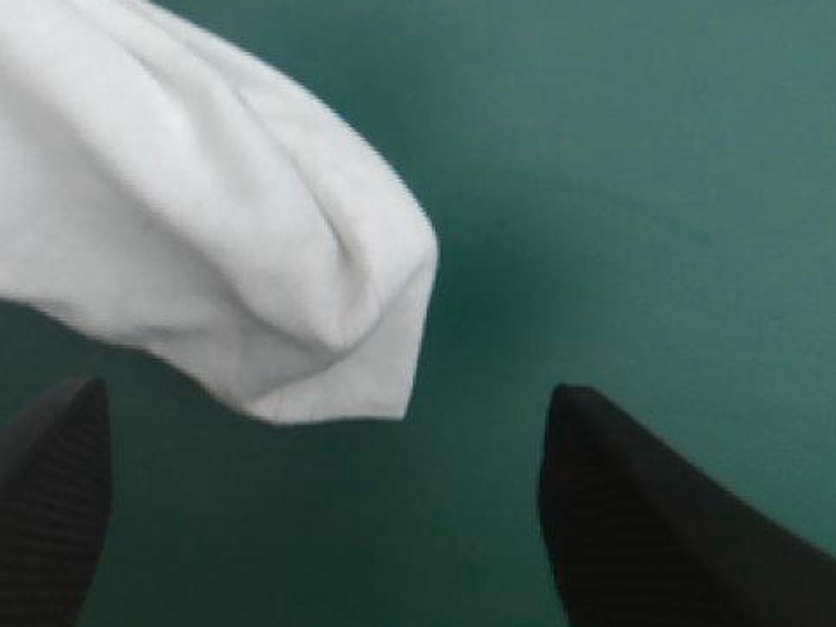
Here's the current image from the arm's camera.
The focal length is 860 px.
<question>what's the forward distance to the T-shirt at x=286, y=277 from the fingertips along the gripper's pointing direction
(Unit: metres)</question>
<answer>0.026 metres</answer>
